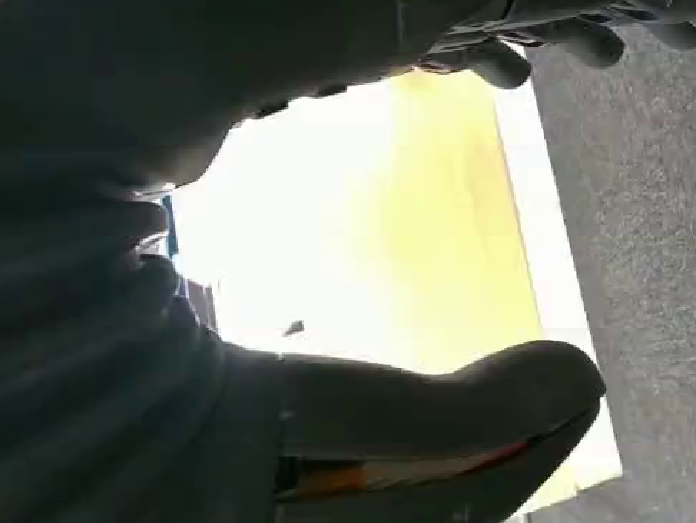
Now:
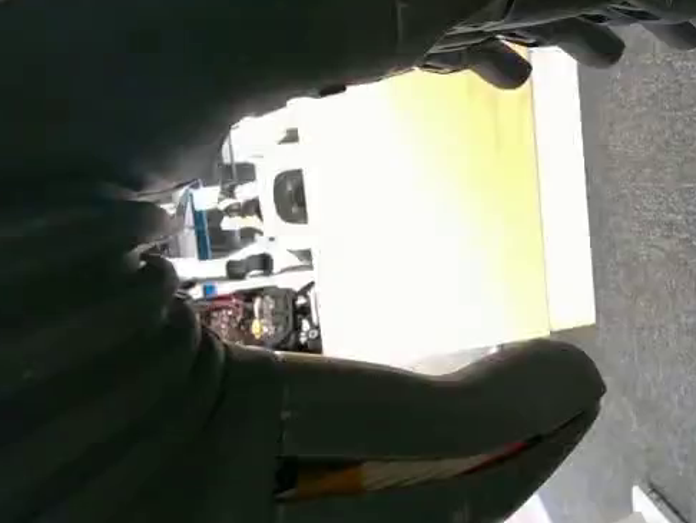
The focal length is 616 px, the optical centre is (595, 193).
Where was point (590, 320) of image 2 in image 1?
[617, 471]
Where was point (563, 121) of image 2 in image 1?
[558, 270]
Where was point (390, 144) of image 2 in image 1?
[393, 319]
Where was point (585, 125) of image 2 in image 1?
[579, 271]
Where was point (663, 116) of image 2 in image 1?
[650, 246]
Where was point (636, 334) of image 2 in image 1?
[664, 475]
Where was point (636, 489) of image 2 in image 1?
out of view
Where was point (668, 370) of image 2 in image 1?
out of view
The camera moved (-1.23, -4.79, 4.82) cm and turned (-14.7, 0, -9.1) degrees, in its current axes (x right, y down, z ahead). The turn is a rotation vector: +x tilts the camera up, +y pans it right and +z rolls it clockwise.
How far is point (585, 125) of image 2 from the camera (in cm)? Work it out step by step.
Same point in image 1: (579, 271)
Lens distortion: small
Corrected for the turn = (579, 271) rotated by (14.7, 0, 9.1) degrees = (579, 109)
Parallax in y = 109 - 125 = -16 px
Pixels from centre = 109 - 193 = -84 px
Depth = (focal length * move down - pixels from centre * move ahead) / parallax = (616 * (-4.79) - (-84) * 4.82) / (-16) = (-2950.64 - (-404.88)) / (-16) = -2545.76 / (-16) = 159.1 cm
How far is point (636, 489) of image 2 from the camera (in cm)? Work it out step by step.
Same point in image 1: out of view, so can't triangulate
Depth ~ 148.7 cm
